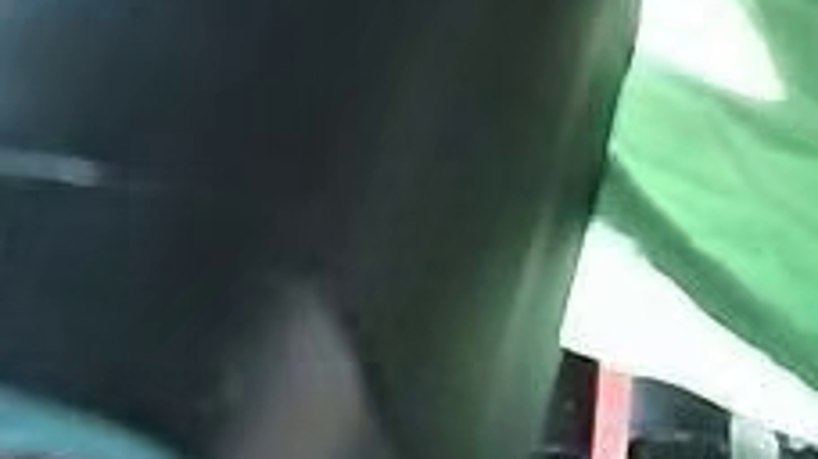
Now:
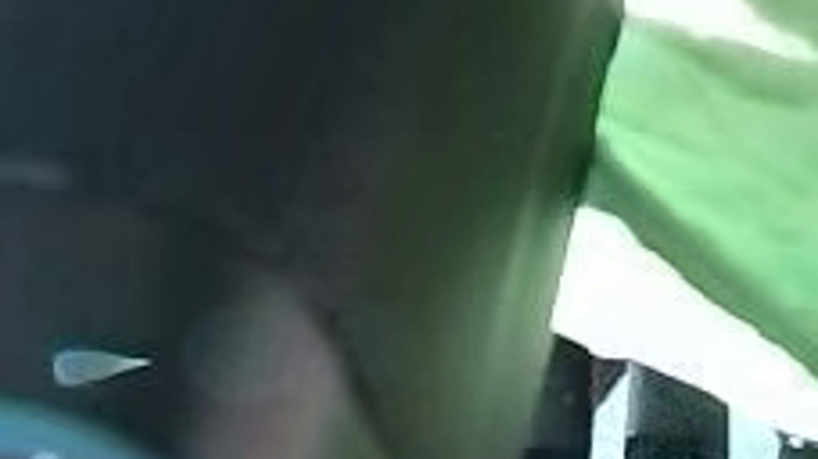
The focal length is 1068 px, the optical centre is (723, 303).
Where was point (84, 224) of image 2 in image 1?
on the gripper
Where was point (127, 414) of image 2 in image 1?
on the gripper
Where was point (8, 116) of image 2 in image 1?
on the gripper
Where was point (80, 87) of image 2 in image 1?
on the gripper
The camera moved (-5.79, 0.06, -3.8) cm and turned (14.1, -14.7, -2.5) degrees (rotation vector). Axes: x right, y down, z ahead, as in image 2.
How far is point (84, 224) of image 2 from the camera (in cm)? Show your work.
Match in image 1: it moves with the camera, so can't triangulate
Depth ≈ 5.2 cm
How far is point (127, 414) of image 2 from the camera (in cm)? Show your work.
Match in image 1: it moves with the camera, so can't triangulate
Depth ≈ 5.1 cm
